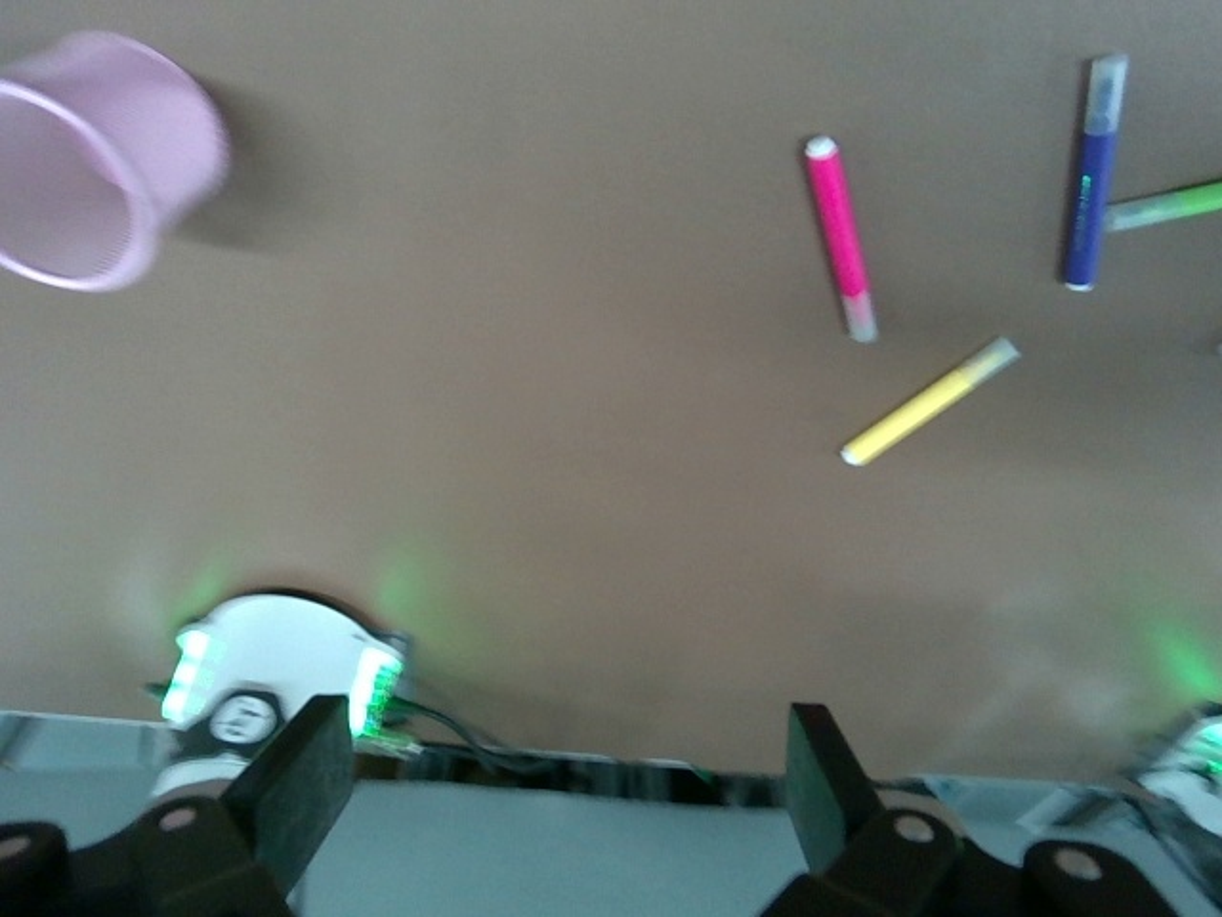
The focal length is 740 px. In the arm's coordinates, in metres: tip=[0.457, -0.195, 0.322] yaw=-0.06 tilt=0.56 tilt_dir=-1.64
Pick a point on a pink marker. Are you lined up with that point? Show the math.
Pink marker: pixel (825, 167)
Going straight down, the gripper lands at: (596, 227)
Offset right in the picture ≈ 0.125 m
Offset up in the picture ≈ 0.035 m
Picture right, in the arm's axes = (cos(yaw), sin(yaw)) = (cos(-0.06), sin(-0.06)) = (0.998, -0.060)
Picture up, in the arm's axes = (-sin(yaw), cos(yaw)) = (0.060, 0.998)
Move = offset right × picture right + offset up × picture up = 0.125 × (0.998, -0.060) + 0.035 × (0.060, 0.998) = (0.127, 0.027) m
Target = tip + move = (0.457, -0.195) + (0.127, 0.027) = (0.584, -0.168) m
Distance to move = √(0.127² + 0.027²) = 0.130 m
Lined up (within 0.02 m)? 0.130 ≥ 0.02, so no
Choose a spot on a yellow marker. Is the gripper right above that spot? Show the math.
Yellow marker: pixel (999, 354)
Going straight down, the gripper lands at: (596, 227)
Offset right in the picture ≈ 0.261 m
Offset up in the picture ≈ -0.090 m
Picture right, in the arm's axes = (cos(yaw), sin(yaw)) = (cos(-0.06), sin(-0.06)) = (0.998, -0.060)
Picture up, in the arm's axes = (-sin(yaw), cos(yaw)) = (0.060, 0.998)
Move = offset right × picture right + offset up × picture up = 0.261 × (0.998, -0.060) + (-0.090) × (0.060, 0.998) = (0.255, -0.105) m
Target = tip + move = (0.457, -0.195) + (0.255, -0.105) = (0.712, -0.300) m
Distance to move = √(0.255² + (-0.105)²) = 0.276 m
Lined up (within 0.02 m)? 0.276 ≥ 0.02, so no
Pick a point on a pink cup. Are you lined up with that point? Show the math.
Pink cup: pixel (111, 138)
Going straight down, the gripper lands at: (596, 227)
Offset right in the picture ≈ -0.200 m
Offset up in the picture ≈ 0.077 m
Picture right, in the arm's axes = (cos(yaw), sin(yaw)) = (cos(-0.06), sin(-0.06)) = (0.998, -0.060)
Picture up, in the arm's axes = (-sin(yaw), cos(yaw)) = (0.060, 0.998)
Move = offset right × picture right + offset up × picture up = -0.200 × (0.998, -0.060) + 0.077 × (0.060, 0.998) = (-0.195, 0.089) m
Target = tip + move = (0.457, -0.195) + (-0.195, 0.089) = (0.262, -0.106) m
Distance to move = √((-0.195)² + 0.089²) = 0.214 m
Lined up (within 0.02 m)? 0.214 ≥ 0.02, so no
